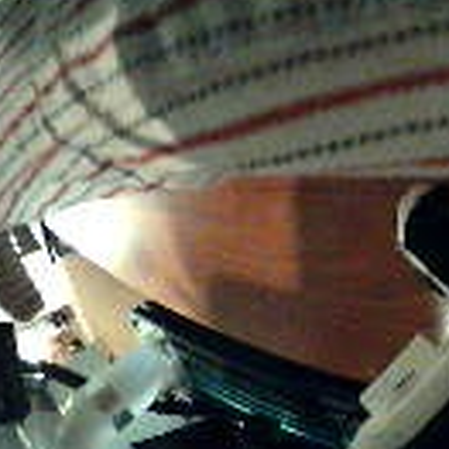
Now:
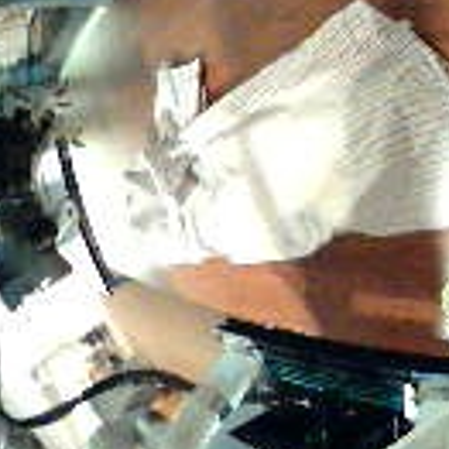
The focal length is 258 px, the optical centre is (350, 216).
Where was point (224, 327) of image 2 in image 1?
[142, 311]
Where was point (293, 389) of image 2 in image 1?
[215, 404]
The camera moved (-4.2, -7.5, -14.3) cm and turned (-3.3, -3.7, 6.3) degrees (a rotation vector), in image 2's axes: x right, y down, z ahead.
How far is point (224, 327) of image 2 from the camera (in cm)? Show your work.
Match in image 1: (142, 311)
Lens distortion: too large to triangulate
Estimated depth ≈ 55.7 cm
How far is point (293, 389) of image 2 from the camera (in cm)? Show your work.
Match in image 1: (215, 404)
Lens distortion: too large to triangulate
Estimated depth ≈ 54.6 cm
